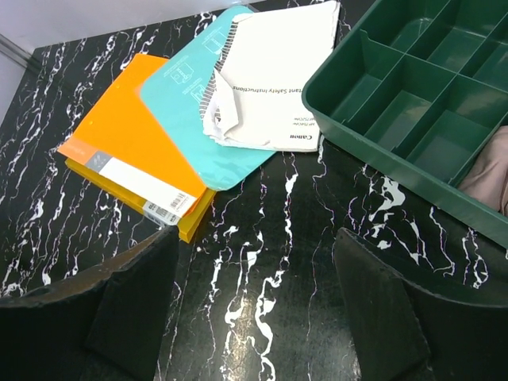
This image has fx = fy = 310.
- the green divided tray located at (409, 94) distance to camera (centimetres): 39.3
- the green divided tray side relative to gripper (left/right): right
